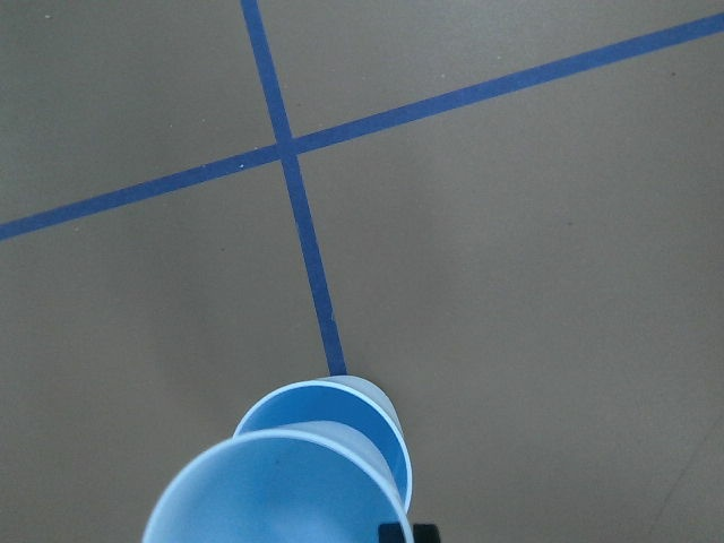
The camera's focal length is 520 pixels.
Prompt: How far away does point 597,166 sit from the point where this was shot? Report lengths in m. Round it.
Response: Approximately 0.29 m.

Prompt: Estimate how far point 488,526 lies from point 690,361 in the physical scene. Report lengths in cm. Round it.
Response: Approximately 14 cm.

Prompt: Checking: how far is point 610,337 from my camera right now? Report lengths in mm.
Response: Approximately 281 mm.

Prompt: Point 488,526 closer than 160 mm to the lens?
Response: No.

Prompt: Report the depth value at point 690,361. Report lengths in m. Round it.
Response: Approximately 0.28 m.

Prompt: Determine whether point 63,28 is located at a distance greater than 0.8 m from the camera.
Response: No.

